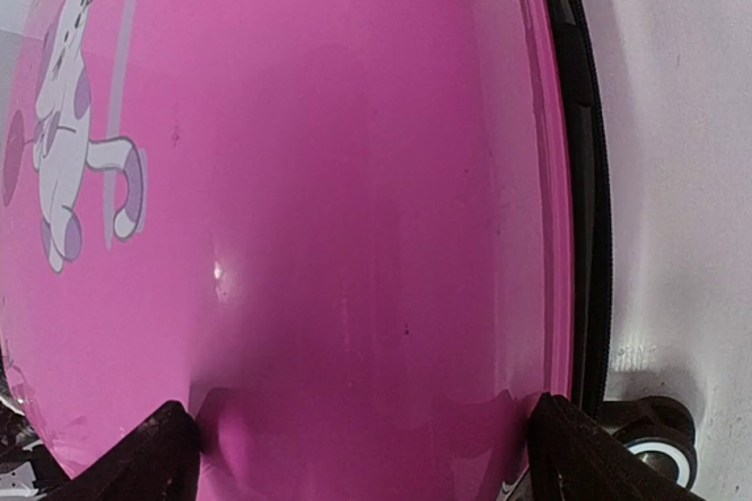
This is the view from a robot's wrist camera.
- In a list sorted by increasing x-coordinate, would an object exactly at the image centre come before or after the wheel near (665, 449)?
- Before.
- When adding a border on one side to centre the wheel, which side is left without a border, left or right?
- Left.
